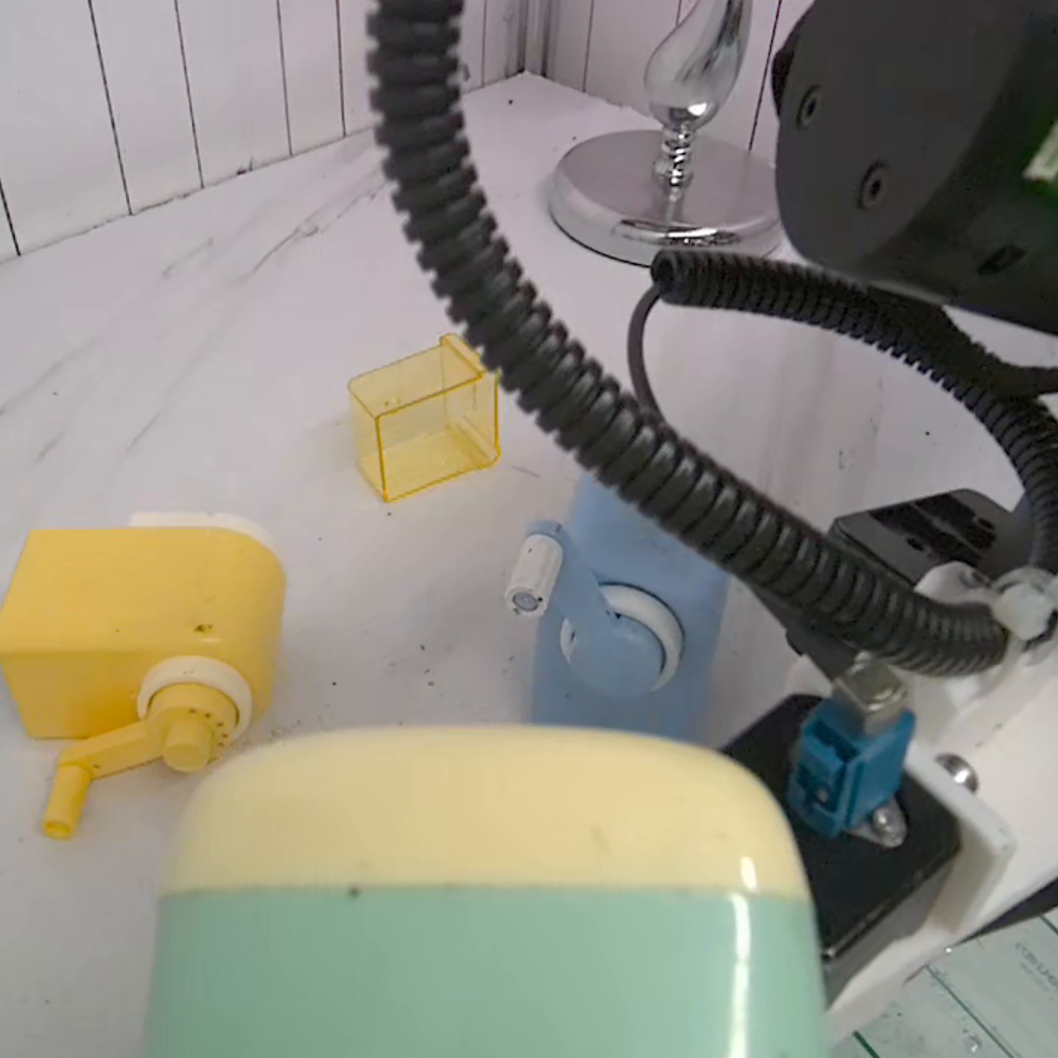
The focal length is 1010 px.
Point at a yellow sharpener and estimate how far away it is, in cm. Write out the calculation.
Pixel: (141, 616)
Edge pixels: (13, 695), (279, 622)
Span in the image = sqrt((279 - 13)^2 + (695 - 622)^2) = 276 px
True span: about 8.5 cm
Depth = focal length * true span / span in the image = 1010 * 8.5 / 276 = 31.1 cm
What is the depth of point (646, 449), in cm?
11.2
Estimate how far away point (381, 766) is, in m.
0.08
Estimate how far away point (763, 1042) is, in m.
0.07
